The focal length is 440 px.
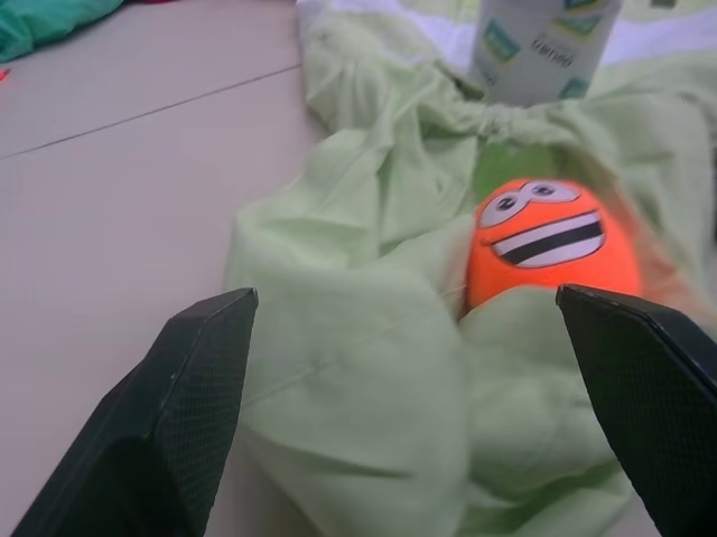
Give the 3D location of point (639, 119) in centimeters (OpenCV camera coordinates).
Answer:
(15.0, -8.2, 23.3)

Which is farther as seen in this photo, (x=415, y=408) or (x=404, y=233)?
(x=404, y=233)

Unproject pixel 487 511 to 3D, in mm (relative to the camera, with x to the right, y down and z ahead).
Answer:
(36, 67, 122)

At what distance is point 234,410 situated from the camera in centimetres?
8.5

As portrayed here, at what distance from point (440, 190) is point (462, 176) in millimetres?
19

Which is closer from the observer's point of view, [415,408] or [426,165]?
[415,408]

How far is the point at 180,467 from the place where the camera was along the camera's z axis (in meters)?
0.062

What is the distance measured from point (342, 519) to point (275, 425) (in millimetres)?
25

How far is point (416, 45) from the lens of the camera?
33.0 cm

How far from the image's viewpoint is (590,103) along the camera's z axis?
252mm

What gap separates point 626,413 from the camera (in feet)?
0.252

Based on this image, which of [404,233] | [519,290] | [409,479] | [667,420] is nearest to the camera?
[667,420]

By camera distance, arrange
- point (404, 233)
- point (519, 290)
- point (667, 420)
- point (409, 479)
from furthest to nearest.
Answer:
point (404, 233) > point (519, 290) > point (409, 479) > point (667, 420)

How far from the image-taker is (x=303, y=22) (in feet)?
1.335

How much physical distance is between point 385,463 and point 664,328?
5.9cm

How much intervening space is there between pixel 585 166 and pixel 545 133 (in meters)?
0.032

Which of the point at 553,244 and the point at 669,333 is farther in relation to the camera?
the point at 553,244

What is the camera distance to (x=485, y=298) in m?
0.158

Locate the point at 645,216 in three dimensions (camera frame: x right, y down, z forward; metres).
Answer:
(0.126, -0.024, 0.191)

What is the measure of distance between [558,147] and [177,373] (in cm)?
22.9

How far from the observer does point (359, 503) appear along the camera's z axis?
0.094 metres

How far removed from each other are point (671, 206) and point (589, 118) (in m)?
0.081

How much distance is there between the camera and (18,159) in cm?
27.9
